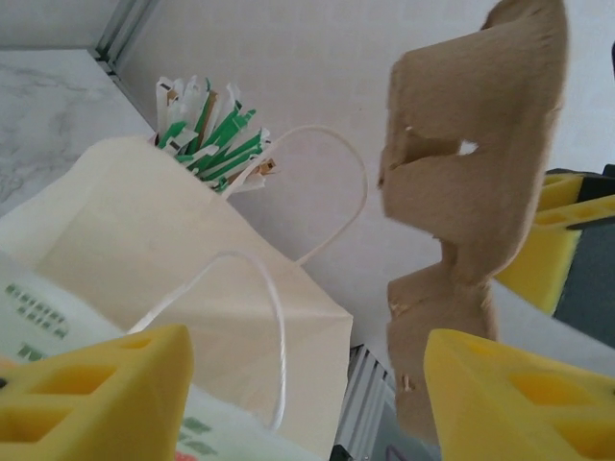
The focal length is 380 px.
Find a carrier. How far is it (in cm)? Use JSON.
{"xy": [471, 191], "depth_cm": 12.6}
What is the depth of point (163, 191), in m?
0.246
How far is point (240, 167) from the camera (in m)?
0.402
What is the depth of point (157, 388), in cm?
7.4
